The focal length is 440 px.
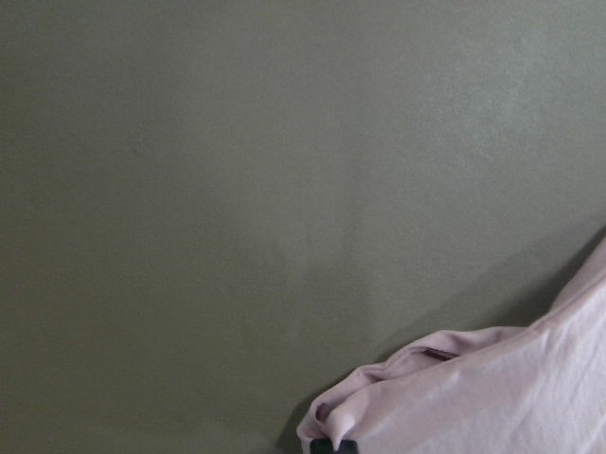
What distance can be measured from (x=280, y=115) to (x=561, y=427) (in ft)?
0.628

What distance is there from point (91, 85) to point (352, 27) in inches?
4.56

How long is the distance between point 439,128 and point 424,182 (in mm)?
28

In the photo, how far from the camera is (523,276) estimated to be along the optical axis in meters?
0.212

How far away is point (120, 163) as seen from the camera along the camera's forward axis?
17.9cm

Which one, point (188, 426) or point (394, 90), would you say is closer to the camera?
point (188, 426)

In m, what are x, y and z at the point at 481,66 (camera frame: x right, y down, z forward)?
(0.088, -0.080, 0.216)

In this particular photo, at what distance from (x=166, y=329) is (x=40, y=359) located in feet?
0.158

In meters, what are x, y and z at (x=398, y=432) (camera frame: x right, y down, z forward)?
(0.039, 0.085, 0.183)

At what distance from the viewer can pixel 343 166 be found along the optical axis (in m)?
0.198

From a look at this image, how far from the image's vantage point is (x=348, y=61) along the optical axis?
7.92 inches

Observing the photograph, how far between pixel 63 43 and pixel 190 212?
0.084 meters

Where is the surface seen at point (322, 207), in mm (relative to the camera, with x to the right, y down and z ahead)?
(8, -10, 195)

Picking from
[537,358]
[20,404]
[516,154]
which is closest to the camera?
[20,404]

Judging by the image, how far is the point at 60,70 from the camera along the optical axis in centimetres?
17.5

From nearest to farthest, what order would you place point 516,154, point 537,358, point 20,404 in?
point 20,404, point 537,358, point 516,154

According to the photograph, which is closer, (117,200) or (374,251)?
(117,200)

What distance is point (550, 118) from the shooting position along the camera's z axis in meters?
0.222

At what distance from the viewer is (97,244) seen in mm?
176

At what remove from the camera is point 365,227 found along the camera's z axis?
0.198 metres

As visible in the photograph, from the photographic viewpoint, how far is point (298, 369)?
18.8 centimetres

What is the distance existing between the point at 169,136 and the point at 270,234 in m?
0.058

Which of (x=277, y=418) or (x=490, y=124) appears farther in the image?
(x=490, y=124)
